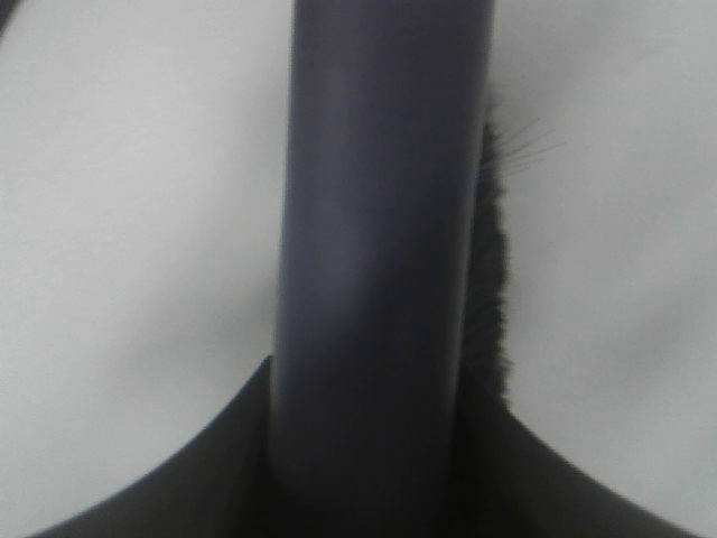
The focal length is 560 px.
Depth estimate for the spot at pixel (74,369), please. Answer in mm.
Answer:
About 145mm
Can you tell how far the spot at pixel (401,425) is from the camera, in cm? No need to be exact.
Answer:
About 8cm
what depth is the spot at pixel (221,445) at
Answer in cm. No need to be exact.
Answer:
About 8cm
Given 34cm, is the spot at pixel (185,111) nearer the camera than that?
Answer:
Yes
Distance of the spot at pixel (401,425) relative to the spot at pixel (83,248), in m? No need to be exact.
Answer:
About 0.10m
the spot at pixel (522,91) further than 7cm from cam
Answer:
Yes
